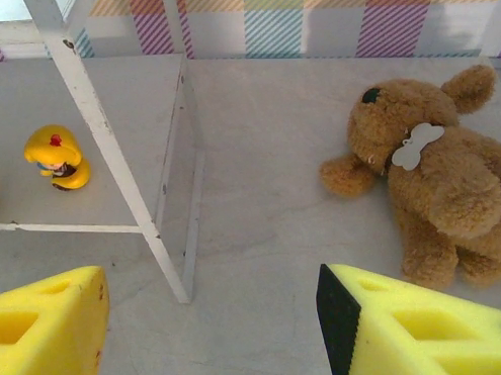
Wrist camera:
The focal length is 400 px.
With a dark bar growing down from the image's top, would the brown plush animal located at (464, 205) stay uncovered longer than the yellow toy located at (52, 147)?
yes
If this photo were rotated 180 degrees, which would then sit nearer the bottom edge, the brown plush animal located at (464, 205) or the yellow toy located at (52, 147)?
the yellow toy
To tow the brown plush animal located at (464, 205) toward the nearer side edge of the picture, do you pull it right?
yes
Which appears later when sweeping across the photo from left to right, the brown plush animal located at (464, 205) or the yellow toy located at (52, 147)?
the brown plush animal
